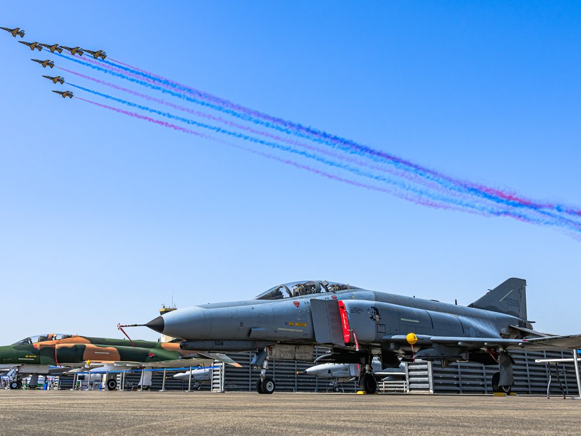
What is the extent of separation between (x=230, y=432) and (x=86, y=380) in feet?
161

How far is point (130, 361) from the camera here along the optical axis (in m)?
29.4

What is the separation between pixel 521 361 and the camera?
3113cm

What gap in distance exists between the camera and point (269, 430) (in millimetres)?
3481

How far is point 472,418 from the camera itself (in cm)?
502

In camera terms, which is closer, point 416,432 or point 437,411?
point 416,432

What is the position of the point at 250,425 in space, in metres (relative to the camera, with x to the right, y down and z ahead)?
(-0.27, 1.39, 3.80)

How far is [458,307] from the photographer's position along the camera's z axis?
808 inches

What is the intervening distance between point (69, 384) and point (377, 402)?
47.7m

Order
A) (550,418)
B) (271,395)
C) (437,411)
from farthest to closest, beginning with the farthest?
(271,395)
(437,411)
(550,418)

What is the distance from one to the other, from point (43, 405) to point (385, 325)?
11.8 m

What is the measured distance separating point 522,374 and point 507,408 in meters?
26.3

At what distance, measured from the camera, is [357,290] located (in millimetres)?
17636

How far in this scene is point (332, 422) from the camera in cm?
430

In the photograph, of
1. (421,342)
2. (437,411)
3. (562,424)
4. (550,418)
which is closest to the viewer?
(562,424)

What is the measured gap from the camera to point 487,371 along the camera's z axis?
105 feet

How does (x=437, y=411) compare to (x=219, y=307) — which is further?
(x=219, y=307)

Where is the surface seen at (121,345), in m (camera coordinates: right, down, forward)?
(-9.10, 6.90, 30.35)

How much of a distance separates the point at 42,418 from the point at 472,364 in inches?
1202

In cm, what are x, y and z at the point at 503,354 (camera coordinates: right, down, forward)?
(637, 409, 1731)

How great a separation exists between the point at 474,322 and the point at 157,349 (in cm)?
1817

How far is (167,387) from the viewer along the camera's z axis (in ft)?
150

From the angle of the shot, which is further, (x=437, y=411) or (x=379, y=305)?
(x=379, y=305)
